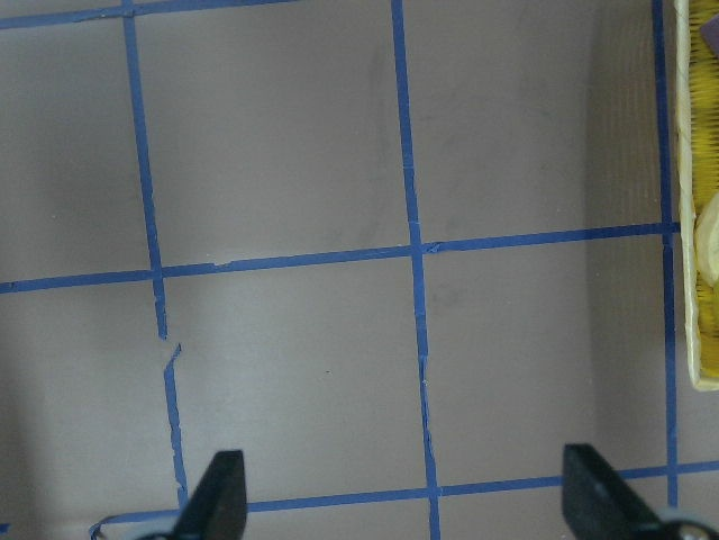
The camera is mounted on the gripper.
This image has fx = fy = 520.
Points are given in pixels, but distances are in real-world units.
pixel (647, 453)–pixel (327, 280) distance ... 35.6 centimetres
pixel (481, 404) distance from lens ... 50.4 centimetres
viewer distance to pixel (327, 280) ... 49.2 centimetres
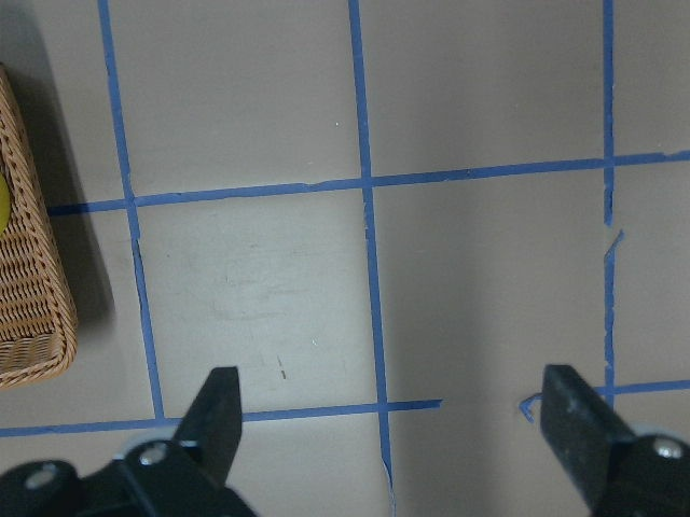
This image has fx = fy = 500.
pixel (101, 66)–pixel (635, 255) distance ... 56.6 centimetres
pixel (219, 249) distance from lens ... 51.8 centimetres
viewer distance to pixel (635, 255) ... 51.3 centimetres
